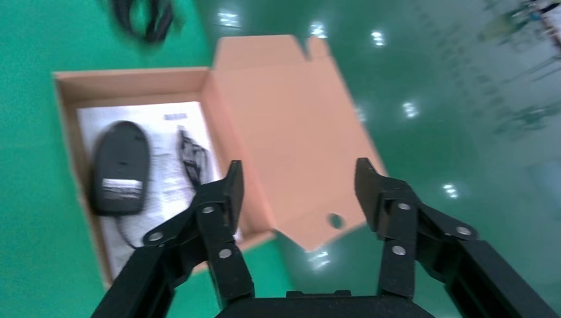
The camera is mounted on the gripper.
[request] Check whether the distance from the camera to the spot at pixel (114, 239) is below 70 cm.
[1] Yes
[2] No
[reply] 1
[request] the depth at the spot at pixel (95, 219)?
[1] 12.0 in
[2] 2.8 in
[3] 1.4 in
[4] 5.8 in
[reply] 1
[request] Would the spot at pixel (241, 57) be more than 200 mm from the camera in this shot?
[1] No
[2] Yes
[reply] 2
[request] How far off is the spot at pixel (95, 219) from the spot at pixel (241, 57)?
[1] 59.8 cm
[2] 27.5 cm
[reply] 2
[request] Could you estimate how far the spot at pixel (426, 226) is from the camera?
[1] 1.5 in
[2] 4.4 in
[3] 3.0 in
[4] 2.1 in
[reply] 2
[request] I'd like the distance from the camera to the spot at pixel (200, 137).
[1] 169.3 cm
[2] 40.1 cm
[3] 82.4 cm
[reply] 2
